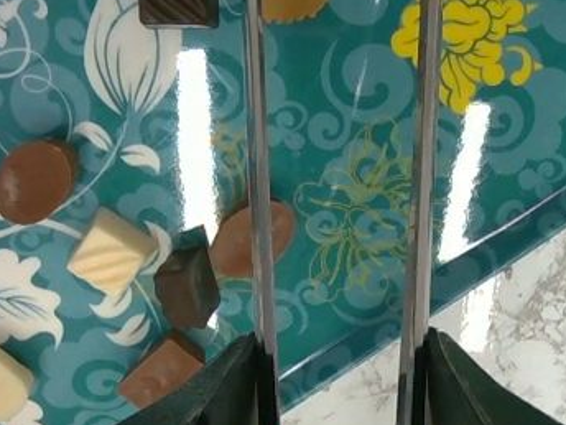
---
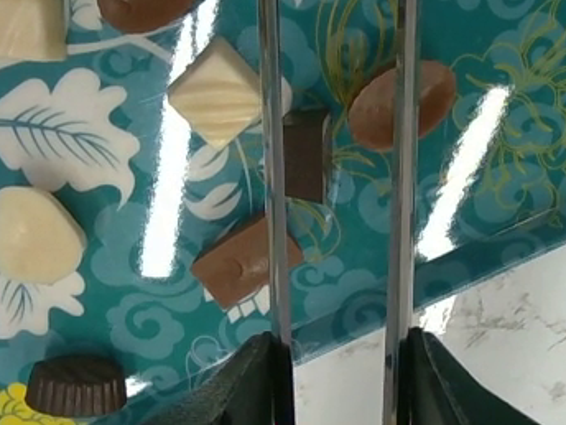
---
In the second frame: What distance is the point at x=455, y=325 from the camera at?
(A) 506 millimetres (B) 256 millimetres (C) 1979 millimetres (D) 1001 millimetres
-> B
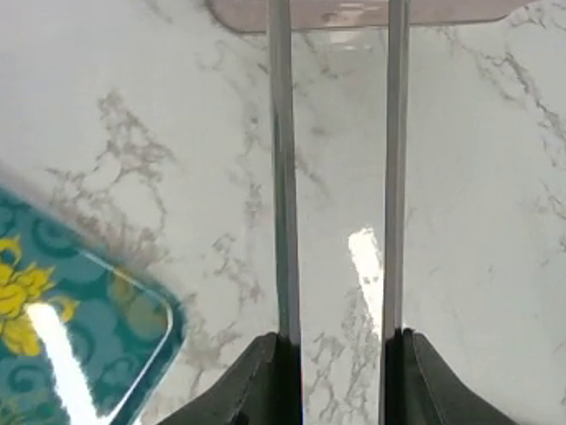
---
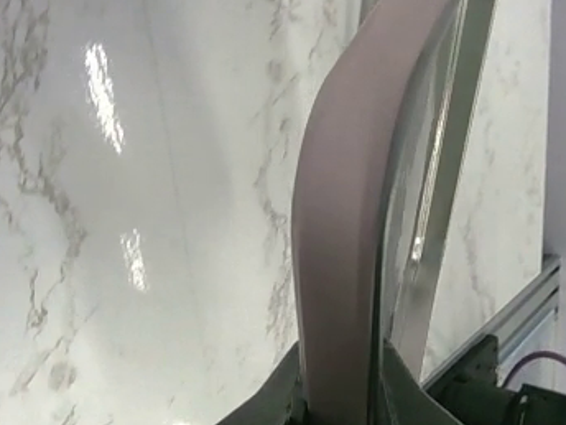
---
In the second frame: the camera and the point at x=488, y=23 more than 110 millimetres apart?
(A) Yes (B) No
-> A
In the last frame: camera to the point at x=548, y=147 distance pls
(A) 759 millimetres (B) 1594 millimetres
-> A
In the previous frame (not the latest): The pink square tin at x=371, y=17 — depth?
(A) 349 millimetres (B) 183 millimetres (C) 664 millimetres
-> A
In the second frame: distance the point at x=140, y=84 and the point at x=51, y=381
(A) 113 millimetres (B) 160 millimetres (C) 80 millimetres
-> A
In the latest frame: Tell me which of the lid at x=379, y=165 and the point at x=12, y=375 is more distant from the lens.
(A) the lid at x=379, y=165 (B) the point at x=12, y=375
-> B
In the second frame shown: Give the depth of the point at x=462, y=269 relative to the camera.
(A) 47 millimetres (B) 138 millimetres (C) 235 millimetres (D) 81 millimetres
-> C
